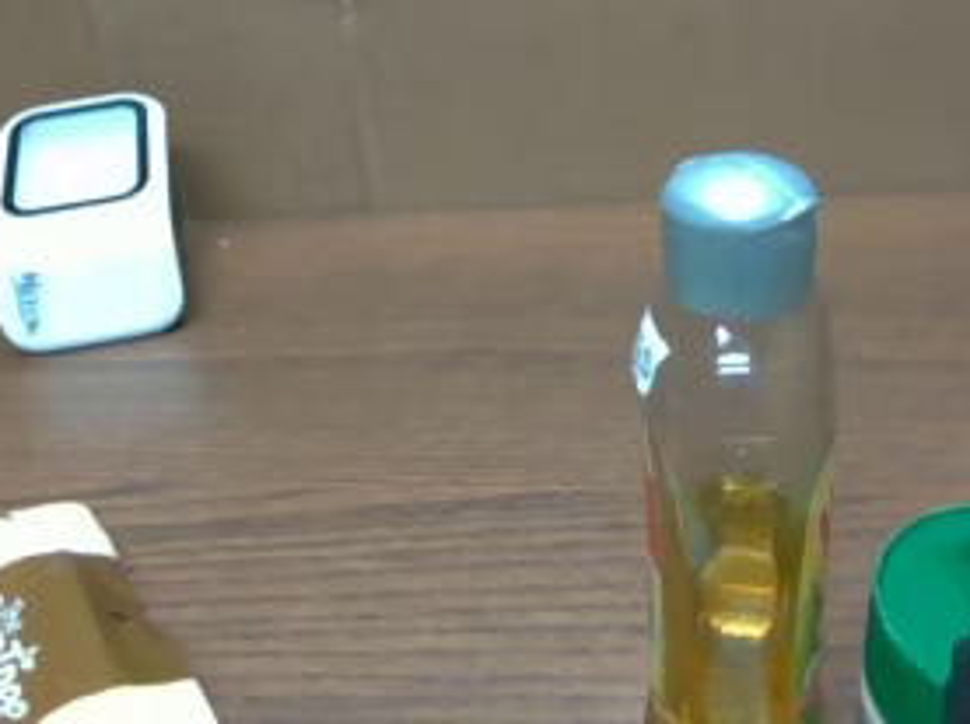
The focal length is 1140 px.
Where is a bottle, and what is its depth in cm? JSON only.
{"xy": [730, 355], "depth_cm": 23.2}
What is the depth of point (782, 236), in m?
0.222
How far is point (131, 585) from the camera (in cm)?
37.9
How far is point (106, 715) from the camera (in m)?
0.309
